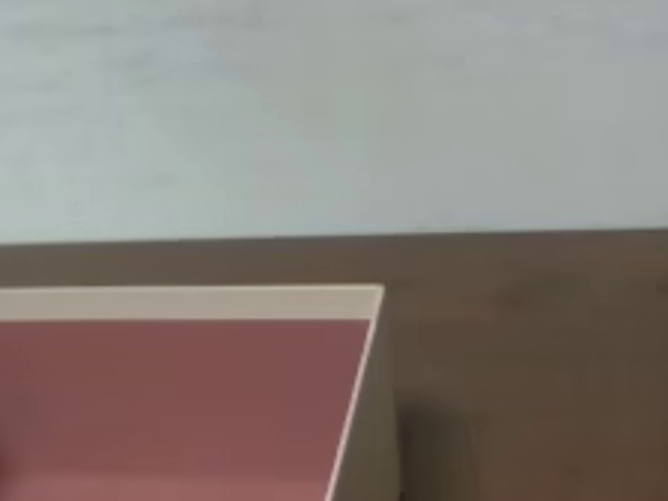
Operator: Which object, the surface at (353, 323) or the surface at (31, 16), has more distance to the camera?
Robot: the surface at (31, 16)
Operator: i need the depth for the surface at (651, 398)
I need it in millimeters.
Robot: 429 mm
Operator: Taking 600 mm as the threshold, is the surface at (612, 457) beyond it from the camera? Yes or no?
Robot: no
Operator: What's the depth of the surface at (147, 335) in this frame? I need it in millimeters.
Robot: 375 mm
